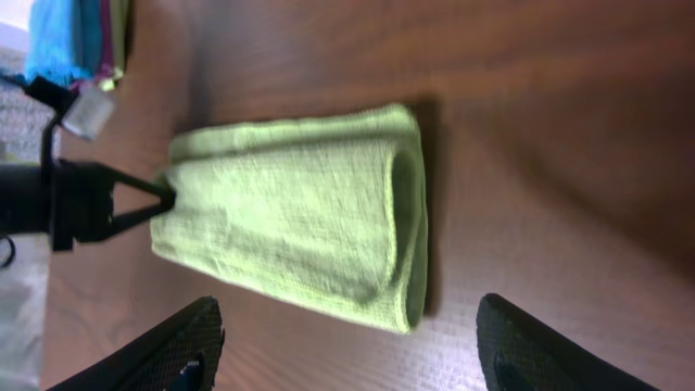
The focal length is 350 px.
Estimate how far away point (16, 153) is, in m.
0.90
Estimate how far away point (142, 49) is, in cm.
45.2
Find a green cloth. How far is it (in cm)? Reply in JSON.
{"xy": [295, 222], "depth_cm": 20.7}
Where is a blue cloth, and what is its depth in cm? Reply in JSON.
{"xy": [66, 43], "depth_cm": 44.1}
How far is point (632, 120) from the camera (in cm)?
11.8
